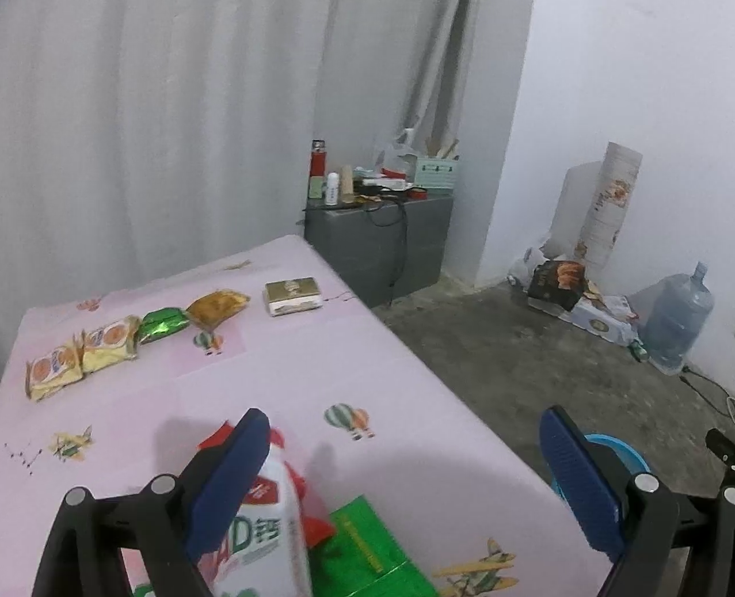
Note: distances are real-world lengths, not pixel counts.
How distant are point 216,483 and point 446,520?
0.839 feet

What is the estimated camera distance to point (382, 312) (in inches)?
52.92

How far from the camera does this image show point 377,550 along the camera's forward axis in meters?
0.216

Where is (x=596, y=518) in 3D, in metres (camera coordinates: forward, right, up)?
(0.060, 0.054, -0.054)

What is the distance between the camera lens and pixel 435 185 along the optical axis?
1.315 m

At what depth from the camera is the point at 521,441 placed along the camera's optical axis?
2.811 ft

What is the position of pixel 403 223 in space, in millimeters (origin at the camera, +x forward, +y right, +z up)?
(1218, 124, 264)

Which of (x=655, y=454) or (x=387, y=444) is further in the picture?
(x=655, y=454)

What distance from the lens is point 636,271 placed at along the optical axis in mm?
1294

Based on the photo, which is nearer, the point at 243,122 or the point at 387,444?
the point at 387,444

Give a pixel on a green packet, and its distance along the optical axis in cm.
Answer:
(163, 324), 42.4 cm

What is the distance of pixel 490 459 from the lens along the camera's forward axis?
314 mm

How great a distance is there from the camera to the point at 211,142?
0.850m

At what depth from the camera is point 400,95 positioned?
49.86 inches

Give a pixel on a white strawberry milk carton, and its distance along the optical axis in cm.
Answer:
[266, 578], 15.5 cm

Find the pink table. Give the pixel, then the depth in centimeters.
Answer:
(266,388), 37.7 centimeters

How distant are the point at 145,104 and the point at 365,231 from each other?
0.802 metres

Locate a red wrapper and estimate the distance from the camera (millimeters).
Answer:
[312, 526], 217 millimeters

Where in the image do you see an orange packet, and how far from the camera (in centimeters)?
(217,307), 44.9 centimeters

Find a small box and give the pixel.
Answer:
[292,296]

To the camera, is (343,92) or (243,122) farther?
(343,92)

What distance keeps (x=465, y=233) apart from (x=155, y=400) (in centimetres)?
136.5

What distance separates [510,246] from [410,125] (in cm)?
71.4
